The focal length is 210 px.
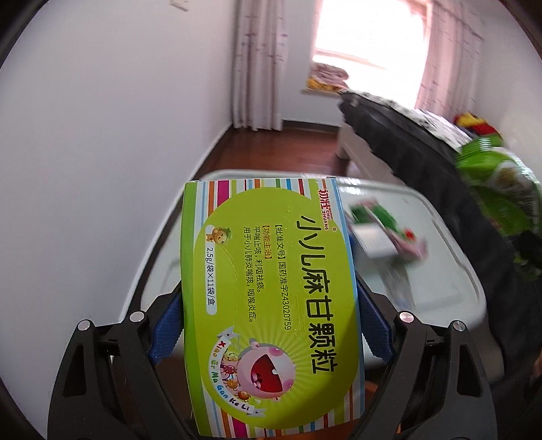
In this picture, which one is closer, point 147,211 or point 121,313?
point 121,313

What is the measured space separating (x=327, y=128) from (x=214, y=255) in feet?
7.700

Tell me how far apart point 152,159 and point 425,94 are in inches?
103.43

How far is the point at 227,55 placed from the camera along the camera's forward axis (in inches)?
50.74

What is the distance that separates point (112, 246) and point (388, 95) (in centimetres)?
288.5

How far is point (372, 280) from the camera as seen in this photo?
31.3cm

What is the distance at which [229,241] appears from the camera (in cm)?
9.8

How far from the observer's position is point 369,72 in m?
1.787

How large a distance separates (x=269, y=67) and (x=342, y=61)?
0.887 metres

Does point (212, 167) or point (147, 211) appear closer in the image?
point (147, 211)

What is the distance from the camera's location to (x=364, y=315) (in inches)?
3.33

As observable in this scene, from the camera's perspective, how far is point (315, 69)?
1.721 m

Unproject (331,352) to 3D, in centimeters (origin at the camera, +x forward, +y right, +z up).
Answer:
(7.9, 2.8, -6.1)

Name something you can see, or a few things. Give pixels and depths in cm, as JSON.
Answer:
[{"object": "white counter", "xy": [451, 244], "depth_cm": 36.7}, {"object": "green medicine box", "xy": [271, 299], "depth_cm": 8.9}]

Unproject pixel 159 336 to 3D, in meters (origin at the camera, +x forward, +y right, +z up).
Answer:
(0.065, -0.044, -0.046)

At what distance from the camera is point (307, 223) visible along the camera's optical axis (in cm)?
10.3

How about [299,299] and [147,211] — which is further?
[147,211]

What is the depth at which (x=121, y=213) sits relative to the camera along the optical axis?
490mm
